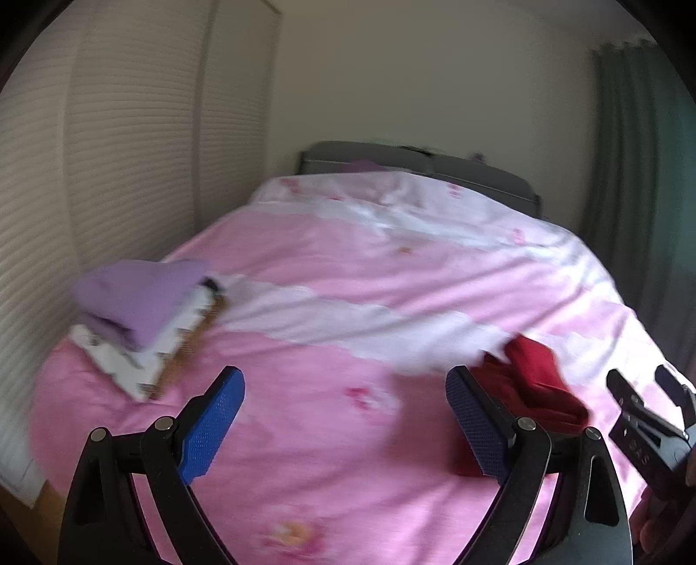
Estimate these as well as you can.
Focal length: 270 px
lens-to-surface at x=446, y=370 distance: 39.9 centimeters
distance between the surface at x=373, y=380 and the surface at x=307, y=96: 230.9 centimeters
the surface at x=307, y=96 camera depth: 178.5 centimeters
